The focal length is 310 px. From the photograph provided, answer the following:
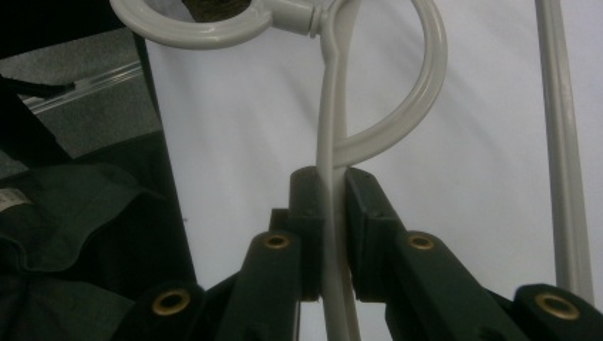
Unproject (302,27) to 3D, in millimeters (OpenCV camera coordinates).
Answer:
(0, -46, 100)

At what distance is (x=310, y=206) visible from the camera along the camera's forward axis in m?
0.076

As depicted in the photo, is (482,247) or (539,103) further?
(539,103)

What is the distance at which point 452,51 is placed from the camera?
28.7cm

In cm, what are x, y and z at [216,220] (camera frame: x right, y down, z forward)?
(-6.2, 3.7, 22.8)

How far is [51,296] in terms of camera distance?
9.38 inches

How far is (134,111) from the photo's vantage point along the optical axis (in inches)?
45.26

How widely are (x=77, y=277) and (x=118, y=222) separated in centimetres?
5.7

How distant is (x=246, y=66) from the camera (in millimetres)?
301

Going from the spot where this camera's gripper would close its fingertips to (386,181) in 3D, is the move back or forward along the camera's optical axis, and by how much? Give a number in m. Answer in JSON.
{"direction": "forward", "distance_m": 0.119}

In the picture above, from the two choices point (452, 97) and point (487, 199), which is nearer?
point (487, 199)

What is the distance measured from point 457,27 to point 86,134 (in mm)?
1239

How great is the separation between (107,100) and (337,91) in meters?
1.354

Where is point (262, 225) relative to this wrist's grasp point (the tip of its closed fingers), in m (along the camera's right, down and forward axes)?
(-0.036, 0.033, 0.110)

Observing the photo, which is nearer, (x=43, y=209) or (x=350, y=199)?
(x=350, y=199)

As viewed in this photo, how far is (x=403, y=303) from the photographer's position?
0.065m

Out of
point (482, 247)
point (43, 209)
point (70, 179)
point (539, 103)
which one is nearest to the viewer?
point (482, 247)

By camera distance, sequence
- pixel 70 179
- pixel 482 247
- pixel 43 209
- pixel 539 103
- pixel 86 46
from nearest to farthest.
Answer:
pixel 482 247, pixel 539 103, pixel 43 209, pixel 70 179, pixel 86 46

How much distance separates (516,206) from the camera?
21.3cm

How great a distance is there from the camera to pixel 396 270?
0.067 metres

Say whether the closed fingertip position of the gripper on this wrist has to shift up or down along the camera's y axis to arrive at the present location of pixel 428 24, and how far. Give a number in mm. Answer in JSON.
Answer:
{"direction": "up", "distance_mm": 62}

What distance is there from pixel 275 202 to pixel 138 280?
0.517 ft

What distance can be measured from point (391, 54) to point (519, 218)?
176 millimetres

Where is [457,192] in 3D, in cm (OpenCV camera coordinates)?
(11.2, 1.6, 22.2)

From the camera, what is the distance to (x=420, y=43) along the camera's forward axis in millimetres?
296

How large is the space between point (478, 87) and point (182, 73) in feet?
0.898

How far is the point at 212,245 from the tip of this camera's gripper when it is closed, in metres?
0.136
